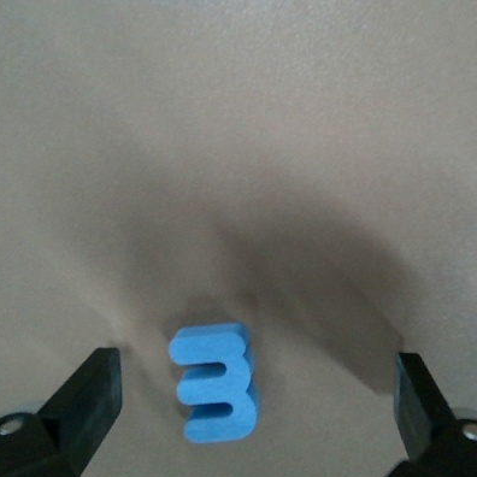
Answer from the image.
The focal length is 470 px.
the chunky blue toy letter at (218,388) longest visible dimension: 3.7 centimeters.
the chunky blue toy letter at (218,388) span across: 2.4 centimeters.
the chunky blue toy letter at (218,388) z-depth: 14.5 centimeters.
